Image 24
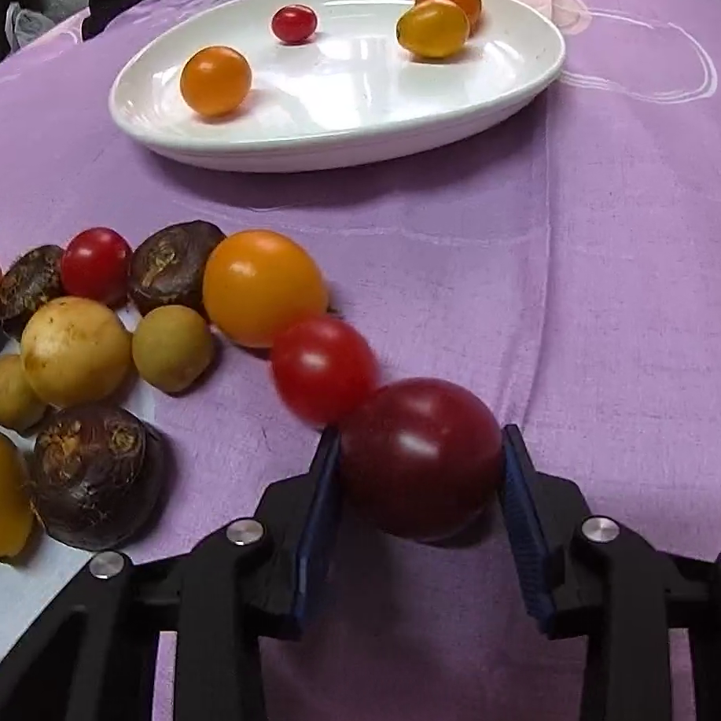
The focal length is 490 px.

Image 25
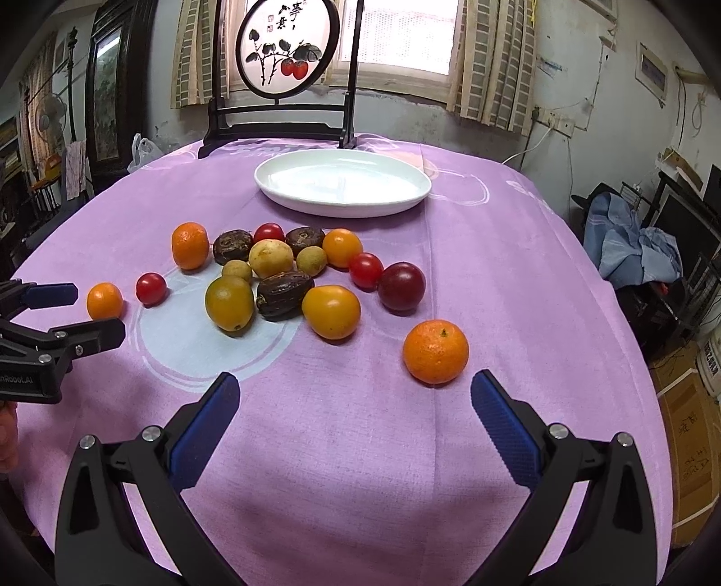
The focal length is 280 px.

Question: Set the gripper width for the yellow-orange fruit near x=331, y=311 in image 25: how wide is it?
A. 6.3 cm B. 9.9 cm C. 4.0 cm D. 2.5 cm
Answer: C.

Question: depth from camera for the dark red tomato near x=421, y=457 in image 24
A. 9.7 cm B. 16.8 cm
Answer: A.

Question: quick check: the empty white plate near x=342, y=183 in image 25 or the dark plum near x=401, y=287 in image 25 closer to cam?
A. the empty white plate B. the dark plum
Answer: B.

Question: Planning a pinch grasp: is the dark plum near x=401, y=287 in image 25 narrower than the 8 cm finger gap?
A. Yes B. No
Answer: A.

